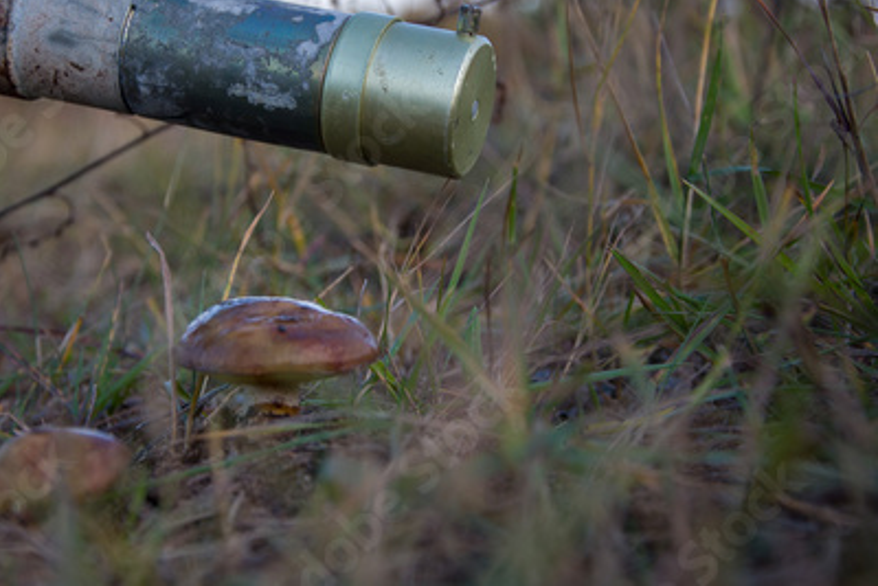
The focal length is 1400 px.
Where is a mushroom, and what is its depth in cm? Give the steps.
Pixel: (275, 347)
Edges: (178, 347), (378, 350)
Size in pixels = √((378 − 178)² + (350 − 347)²) = 200 px
Physical size ≈ 7.1 cm
Depth = focal length × physical size / size in pixels = 1400 × 7.1 / 200 = 49.7 cm
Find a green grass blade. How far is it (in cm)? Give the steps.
Pixel: (707, 110)
Edges: (692, 176), (721, 31)
Size in pixels = √((721 − 692)² + (176 − 31)²) = 148 px
Physical size ≈ 6.4 cm
Depth = focal length × physical size / size in pixels = 1400 × 6.4 / 148 = 60.5 cm
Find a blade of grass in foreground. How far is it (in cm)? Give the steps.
Pixel: (740, 224)
Edges: (688, 183), (795, 268)
Size in pixels = √((795 − 688)² + (268 − 183)²) = 137 px
Physical size ≈ 5.4 cm
Depth = focal length × physical size / size in pixels = 1400 × 5.4 / 137 = 55.2 cm
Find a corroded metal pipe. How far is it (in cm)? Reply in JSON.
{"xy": [194, 55], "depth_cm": 50.5}
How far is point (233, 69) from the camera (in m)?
0.502
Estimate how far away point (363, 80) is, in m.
0.489
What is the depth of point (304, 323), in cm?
50.3
